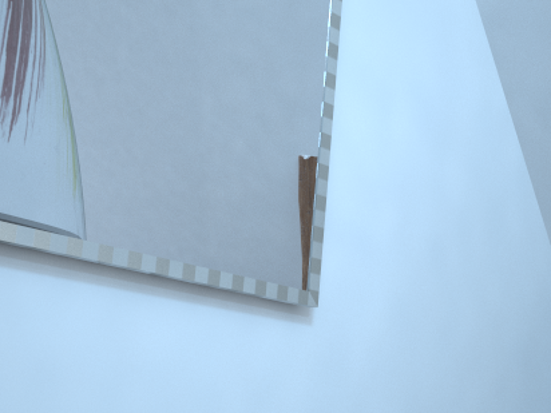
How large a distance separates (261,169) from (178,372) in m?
0.47

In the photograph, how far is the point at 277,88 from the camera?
260 centimetres

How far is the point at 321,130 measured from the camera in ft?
8.89

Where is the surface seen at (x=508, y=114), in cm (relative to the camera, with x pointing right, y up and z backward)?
(69, 27, -347)

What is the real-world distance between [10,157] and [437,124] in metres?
1.43

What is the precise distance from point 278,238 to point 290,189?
0.39 feet

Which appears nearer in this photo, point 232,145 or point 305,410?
point 232,145

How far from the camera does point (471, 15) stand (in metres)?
3.33

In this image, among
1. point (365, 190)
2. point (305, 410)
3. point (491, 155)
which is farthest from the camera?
point (491, 155)

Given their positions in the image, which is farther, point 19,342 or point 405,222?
point 405,222

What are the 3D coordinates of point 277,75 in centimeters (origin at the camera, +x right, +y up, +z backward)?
(1, 29, -260)

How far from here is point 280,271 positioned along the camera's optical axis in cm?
257

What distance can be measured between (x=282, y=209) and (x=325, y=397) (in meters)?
0.46

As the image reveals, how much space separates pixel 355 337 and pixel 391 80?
0.66m

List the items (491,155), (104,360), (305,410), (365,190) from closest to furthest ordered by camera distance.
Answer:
(104,360)
(305,410)
(365,190)
(491,155)

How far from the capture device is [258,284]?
8.23 ft

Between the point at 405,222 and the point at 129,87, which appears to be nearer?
the point at 129,87

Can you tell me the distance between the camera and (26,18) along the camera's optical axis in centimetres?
209

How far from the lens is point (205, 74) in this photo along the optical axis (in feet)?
7.95

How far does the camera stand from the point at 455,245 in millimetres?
3197

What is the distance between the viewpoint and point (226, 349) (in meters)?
2.48

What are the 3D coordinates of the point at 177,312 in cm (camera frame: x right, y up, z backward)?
(-19, -21, -237)

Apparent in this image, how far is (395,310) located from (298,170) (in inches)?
20.8
